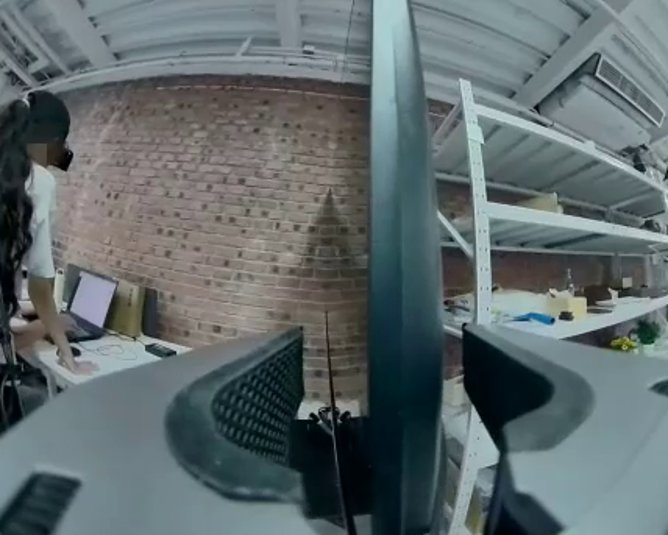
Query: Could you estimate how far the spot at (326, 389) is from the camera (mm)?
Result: 1268 millimetres
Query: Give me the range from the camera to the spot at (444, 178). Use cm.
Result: 126 centimetres
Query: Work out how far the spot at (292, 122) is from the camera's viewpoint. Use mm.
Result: 1332 millimetres
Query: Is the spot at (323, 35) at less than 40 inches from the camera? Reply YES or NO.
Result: NO
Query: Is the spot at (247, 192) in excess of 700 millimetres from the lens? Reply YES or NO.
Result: YES
